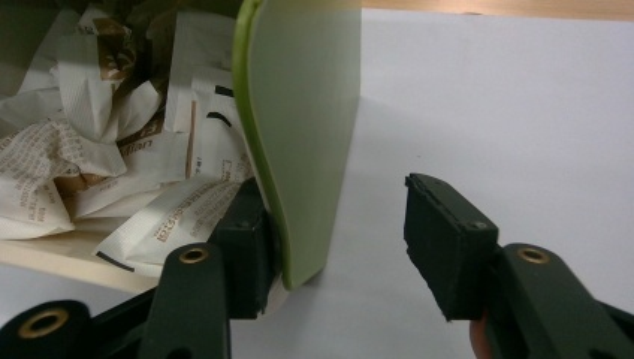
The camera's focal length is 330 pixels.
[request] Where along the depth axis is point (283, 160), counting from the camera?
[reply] ~6.2 centimetres.
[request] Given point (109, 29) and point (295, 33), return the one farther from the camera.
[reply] Point (109, 29).
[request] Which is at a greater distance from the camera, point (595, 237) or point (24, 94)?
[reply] Point (595, 237).
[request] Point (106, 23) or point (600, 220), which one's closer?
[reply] Point (106, 23).
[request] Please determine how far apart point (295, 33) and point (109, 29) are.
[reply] ~10.7 centimetres.
